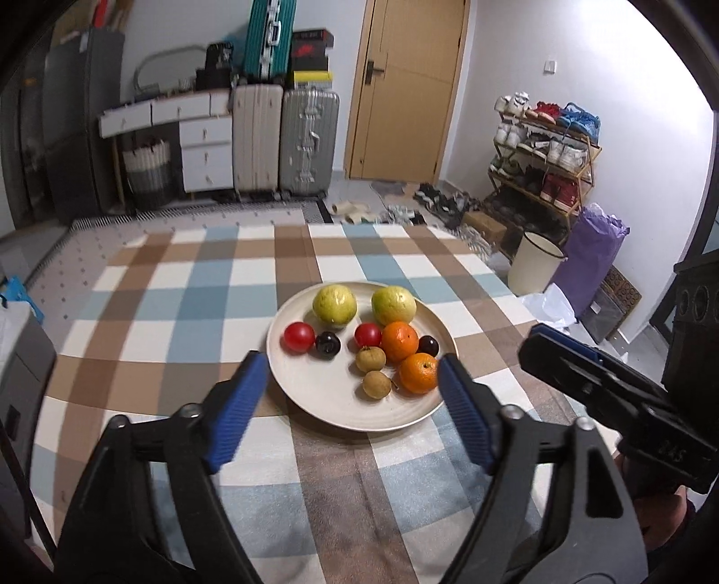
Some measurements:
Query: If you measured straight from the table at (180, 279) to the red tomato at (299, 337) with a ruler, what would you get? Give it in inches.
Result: Measured point to point, the table at (180, 279) and the red tomato at (299, 337) are 9.9 in apart.
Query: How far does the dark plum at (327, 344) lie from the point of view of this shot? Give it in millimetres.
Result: The z-distance from the camera to the dark plum at (327, 344) is 303 mm.
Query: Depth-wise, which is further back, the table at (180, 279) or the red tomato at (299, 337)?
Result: Ranking the table at (180, 279) and the red tomato at (299, 337) by depth, the farther comes out as the table.
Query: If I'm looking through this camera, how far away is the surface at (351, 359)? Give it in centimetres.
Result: The surface at (351, 359) appears at a camera distance of 31.9 cm.
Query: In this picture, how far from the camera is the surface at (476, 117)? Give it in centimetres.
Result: In this image, the depth of the surface at (476, 117) is roughly 212.5 cm.
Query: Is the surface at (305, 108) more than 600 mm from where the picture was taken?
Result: Yes.
